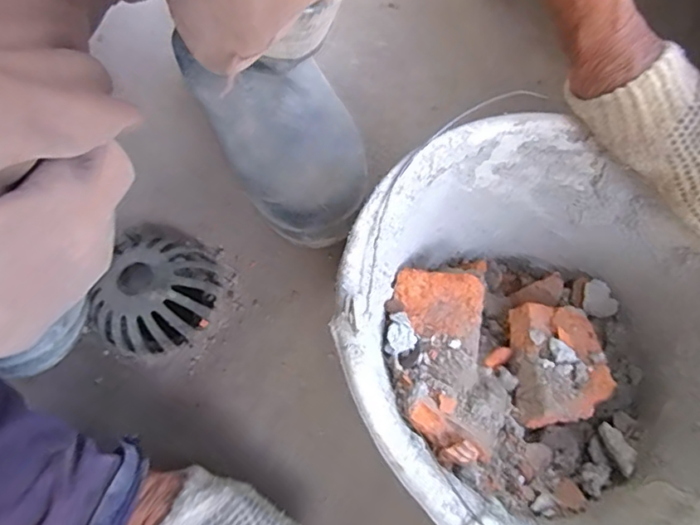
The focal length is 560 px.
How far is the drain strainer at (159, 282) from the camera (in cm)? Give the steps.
Edge pixels: (190, 235), (128, 356)
Actual span ≈ 11.1 cm
Span in pixels = √((190 - 128)² + (356 - 235)²) = 136 px
Distance from the camera = focal length · actual span / span in pixels = 560 · 11.1 / 136 = 45.7 cm
